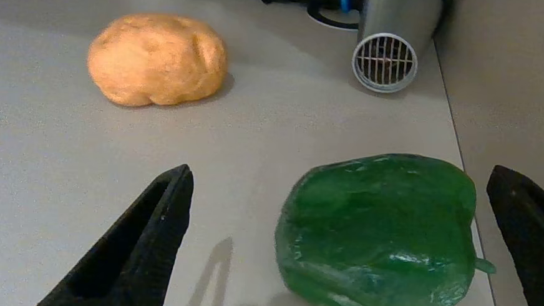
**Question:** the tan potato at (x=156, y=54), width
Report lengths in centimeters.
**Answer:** Around 6.6 centimeters.

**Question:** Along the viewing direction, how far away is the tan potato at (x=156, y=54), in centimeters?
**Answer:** Around 29.4 centimeters.

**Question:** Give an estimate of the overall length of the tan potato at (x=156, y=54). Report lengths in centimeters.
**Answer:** Around 10.2 centimeters.

